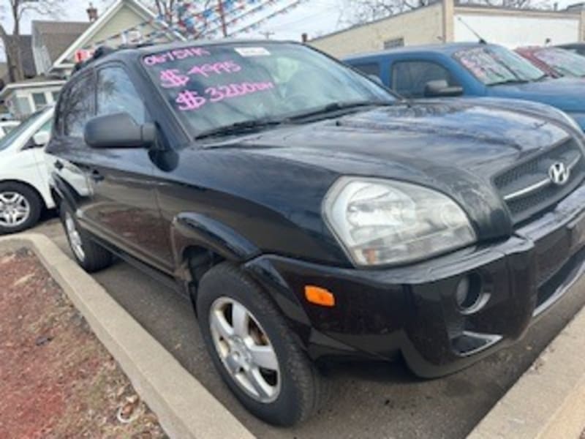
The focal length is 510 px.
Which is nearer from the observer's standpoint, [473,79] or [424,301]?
[424,301]

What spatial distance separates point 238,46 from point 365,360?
6.87ft

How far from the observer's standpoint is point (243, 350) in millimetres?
2164

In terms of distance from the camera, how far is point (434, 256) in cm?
165

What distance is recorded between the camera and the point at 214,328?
90.7 inches

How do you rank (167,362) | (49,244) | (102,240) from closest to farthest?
(167,362)
(102,240)
(49,244)

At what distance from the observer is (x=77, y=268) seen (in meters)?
4.33

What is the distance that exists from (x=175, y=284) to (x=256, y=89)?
1.14 meters

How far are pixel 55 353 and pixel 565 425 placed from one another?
9.43ft

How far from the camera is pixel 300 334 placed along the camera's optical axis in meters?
1.81

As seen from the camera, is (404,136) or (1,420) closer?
(404,136)

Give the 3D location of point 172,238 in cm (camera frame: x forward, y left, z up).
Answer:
(244, 58, -9)

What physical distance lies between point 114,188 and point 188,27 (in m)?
17.3

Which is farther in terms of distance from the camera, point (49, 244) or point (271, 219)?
point (49, 244)

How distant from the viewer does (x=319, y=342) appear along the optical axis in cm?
176

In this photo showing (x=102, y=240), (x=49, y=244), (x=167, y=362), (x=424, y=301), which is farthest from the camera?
(x=49, y=244)

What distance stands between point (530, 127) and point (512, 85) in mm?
3674

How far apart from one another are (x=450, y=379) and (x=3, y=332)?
326 cm

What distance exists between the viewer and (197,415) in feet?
6.87

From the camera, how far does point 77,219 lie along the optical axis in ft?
13.5

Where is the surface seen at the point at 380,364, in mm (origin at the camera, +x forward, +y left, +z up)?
(1721, -299, -493)

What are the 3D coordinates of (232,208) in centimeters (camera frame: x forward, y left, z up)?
(197, 23, 4)

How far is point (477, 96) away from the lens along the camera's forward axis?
531cm
